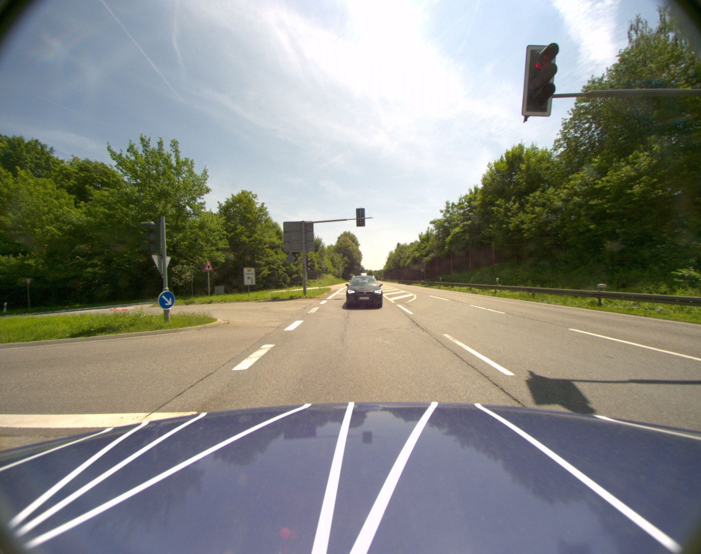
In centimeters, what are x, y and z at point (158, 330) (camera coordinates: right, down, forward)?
(-584, 154, 745)

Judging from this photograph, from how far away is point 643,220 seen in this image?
13345 mm

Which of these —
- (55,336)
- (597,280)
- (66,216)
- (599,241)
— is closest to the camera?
(55,336)

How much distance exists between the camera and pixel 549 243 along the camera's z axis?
61.6 feet

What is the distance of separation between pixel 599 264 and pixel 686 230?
354 cm

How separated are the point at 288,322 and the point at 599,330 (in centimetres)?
975

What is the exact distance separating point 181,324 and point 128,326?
1.71 meters

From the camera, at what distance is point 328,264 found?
2418 inches

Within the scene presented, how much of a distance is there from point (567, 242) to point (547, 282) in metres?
3.03

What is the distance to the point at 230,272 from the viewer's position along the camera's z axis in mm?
33861

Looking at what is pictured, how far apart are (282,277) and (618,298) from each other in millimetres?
34746

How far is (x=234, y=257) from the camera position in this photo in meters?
36.7

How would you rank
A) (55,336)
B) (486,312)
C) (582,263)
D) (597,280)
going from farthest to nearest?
(582,263), (597,280), (486,312), (55,336)

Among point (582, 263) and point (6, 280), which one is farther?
point (6, 280)

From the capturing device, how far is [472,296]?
1877 centimetres

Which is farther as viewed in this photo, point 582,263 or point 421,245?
point 421,245

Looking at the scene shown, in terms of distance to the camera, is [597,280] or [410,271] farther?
[410,271]

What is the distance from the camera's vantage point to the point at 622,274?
43.8 feet

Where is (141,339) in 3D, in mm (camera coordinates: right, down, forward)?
(-5913, 1692, 6931)

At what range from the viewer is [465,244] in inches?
1190

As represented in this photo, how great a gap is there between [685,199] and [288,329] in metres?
21.6

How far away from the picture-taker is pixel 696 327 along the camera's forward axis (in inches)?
293

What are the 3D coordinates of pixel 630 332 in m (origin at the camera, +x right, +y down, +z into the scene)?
(7.77, 1.47, 6.86)
